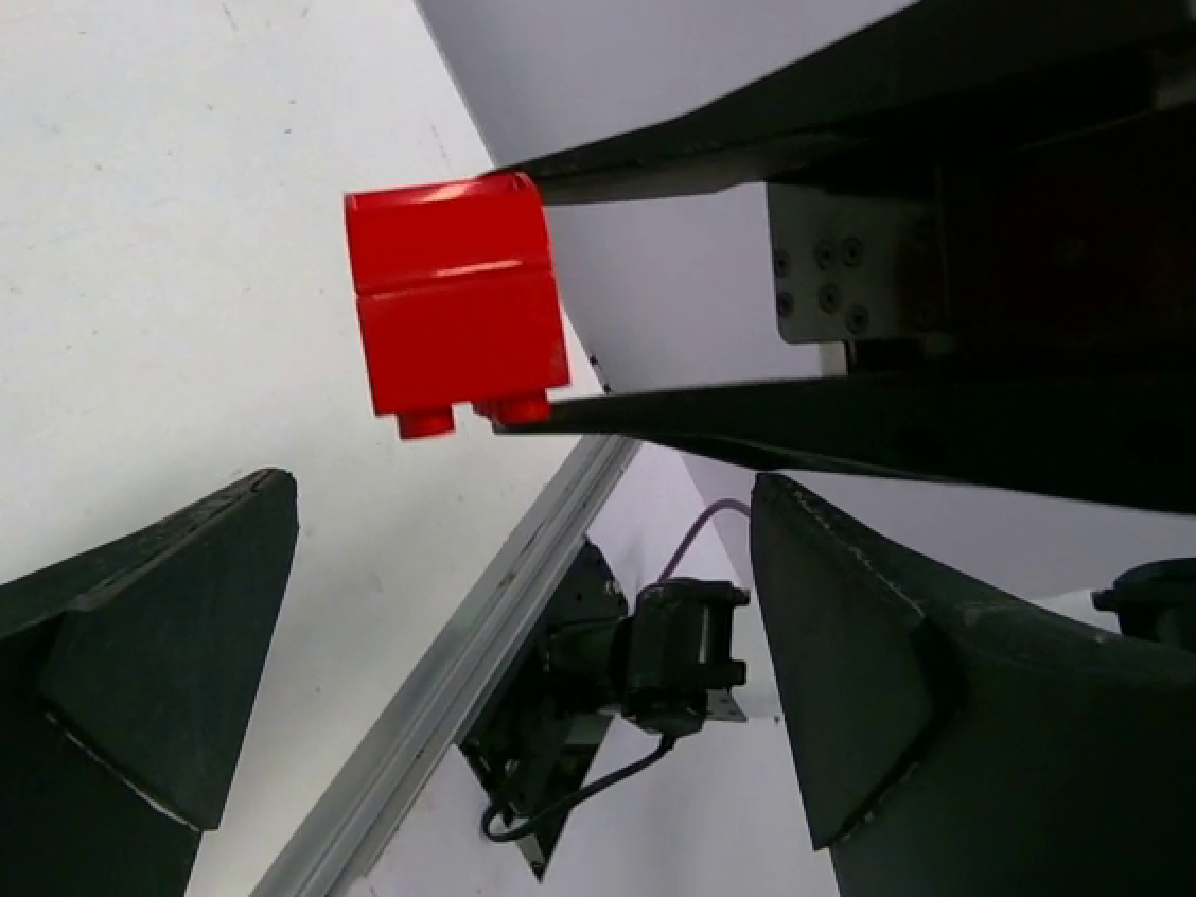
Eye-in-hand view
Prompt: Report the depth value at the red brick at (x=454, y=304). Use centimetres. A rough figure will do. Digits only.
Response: 13

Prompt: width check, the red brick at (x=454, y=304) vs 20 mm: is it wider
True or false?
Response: true

